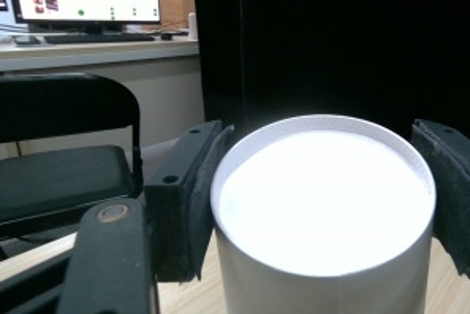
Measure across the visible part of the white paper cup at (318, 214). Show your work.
True span ≈ 4.9 cm
Opposite edges: (214, 214), (432, 214)
Apparent span = 432 - 214 = 218 px
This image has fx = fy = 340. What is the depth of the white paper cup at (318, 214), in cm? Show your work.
Depth = focal length × true span / apparent span = 340 × 4.9 / 218 = 7.6 cm
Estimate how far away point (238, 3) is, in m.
1.410
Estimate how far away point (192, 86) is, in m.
1.718
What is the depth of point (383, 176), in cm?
8.7
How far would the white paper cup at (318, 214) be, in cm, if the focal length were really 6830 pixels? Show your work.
Depth = focal length × true span / apparent span = 6830 × 4.9 / 218 = 153.5 cm
